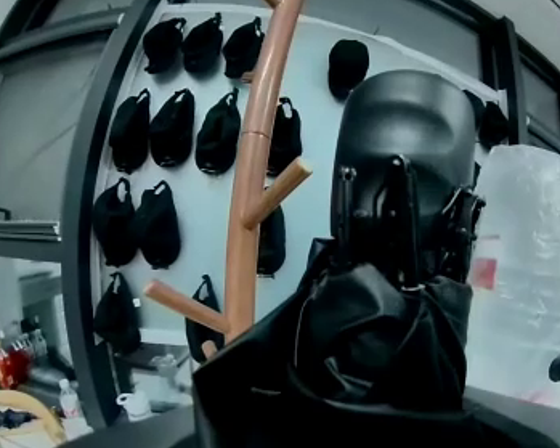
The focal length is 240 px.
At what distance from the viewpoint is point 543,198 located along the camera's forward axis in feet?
0.740

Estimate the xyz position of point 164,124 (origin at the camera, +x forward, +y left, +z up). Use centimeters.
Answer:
(76.4, 36.5, 30.7)

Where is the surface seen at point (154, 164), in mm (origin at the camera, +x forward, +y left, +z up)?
(834, 420, 201)

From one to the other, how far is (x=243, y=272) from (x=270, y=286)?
0.582 metres

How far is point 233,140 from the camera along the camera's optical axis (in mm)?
790

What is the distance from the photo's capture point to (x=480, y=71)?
3.129 ft

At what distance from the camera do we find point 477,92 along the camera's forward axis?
868 mm

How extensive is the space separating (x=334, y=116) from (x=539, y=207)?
73.9cm

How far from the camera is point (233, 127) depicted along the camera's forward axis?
2.564ft

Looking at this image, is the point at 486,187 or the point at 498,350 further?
the point at 486,187

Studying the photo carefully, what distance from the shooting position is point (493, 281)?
28.7 centimetres

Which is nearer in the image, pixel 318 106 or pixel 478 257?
pixel 478 257

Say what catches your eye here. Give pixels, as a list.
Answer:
- folded umbrella (390, 317)

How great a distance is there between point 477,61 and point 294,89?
1.081 metres

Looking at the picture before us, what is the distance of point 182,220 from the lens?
825 mm

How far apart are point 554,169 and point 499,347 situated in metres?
0.311

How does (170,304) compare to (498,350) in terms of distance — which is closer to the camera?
(170,304)

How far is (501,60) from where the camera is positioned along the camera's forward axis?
870 millimetres
